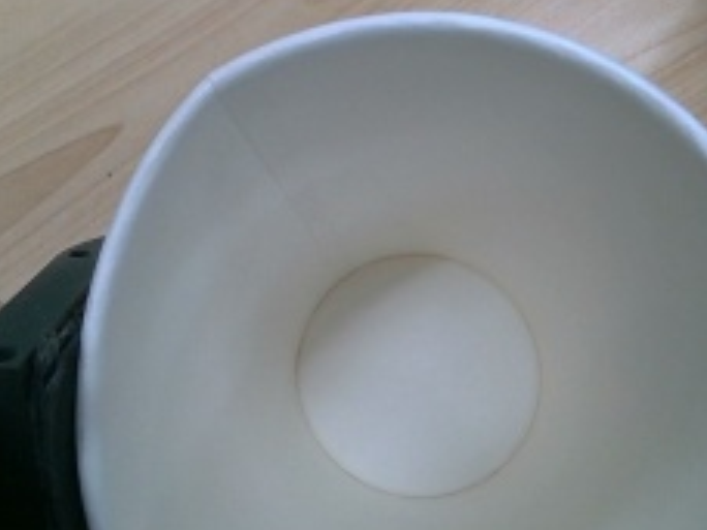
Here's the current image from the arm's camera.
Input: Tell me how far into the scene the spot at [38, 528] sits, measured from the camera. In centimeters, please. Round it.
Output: 7 centimeters
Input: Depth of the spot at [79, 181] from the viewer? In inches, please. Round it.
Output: 7 inches
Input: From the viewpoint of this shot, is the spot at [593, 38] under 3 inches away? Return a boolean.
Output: False
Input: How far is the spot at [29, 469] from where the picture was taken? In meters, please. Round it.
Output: 0.07 meters
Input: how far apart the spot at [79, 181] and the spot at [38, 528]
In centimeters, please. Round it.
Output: 12 centimeters
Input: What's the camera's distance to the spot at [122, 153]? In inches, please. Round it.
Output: 7 inches
